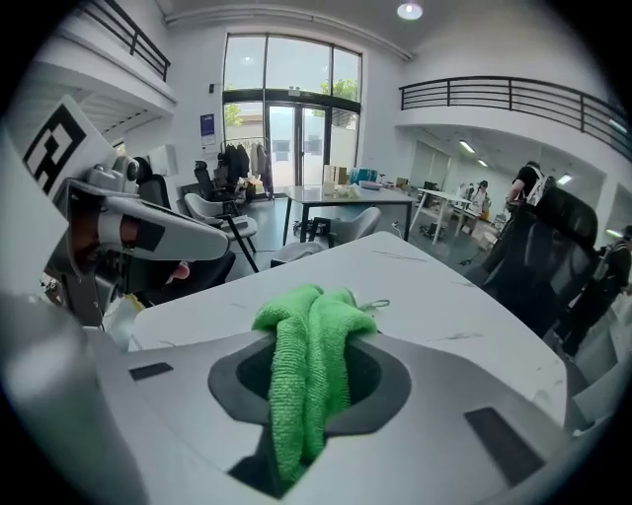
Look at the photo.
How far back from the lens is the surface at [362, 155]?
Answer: 3.612m
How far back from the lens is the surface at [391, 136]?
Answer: 3.497m
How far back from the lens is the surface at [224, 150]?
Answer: 2.552m
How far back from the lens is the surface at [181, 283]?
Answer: 0.626m
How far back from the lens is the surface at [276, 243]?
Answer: 1.923m
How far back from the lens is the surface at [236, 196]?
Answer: 2.860m
